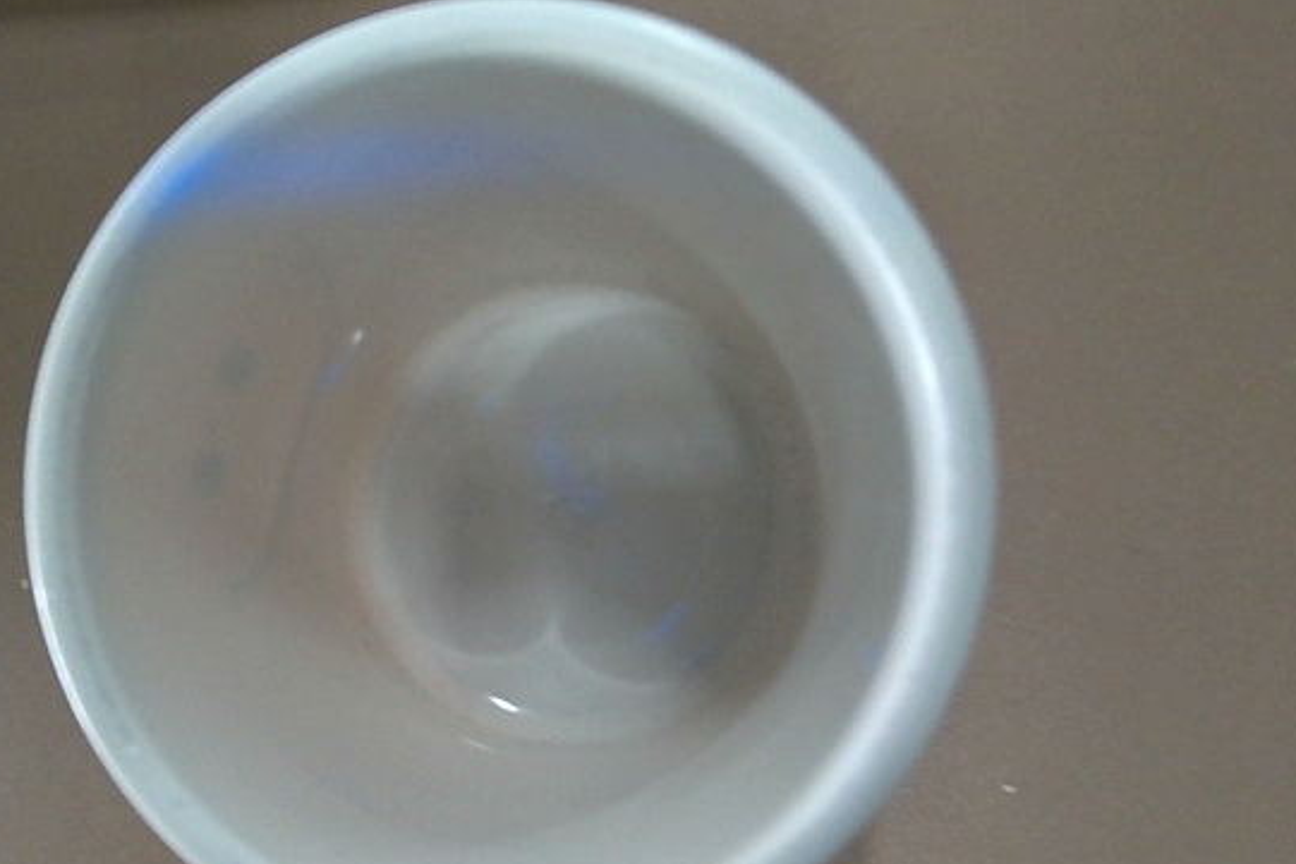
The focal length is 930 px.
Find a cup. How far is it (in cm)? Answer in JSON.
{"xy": [511, 453], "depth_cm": 17.5}
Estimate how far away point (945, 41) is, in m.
0.164
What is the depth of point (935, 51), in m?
0.165
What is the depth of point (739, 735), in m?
0.120
